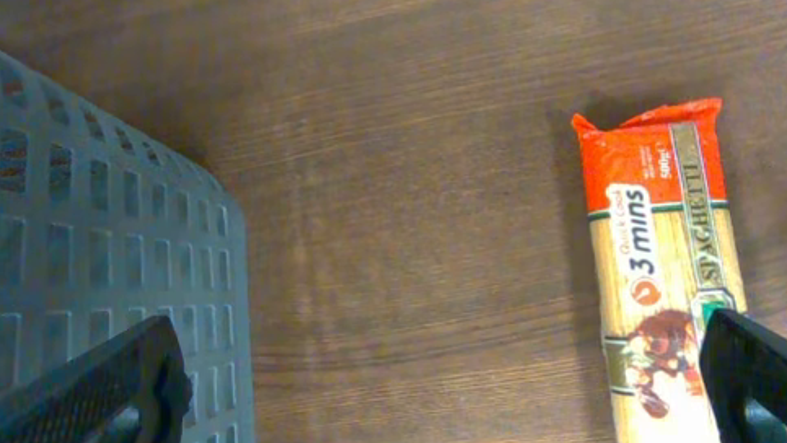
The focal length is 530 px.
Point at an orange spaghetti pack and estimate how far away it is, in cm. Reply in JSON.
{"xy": [655, 181], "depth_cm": 32.4}
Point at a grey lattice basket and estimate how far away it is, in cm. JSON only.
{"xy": [82, 236], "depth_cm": 22.9}
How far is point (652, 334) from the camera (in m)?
0.31
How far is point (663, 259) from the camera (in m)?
0.31
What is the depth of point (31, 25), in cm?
51.3
